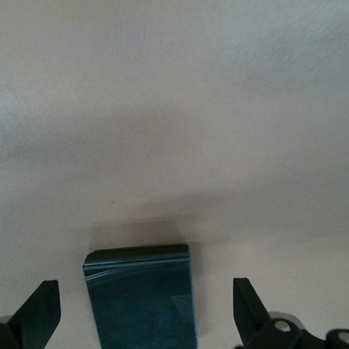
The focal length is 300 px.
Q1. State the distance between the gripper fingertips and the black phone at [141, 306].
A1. 47 millimetres

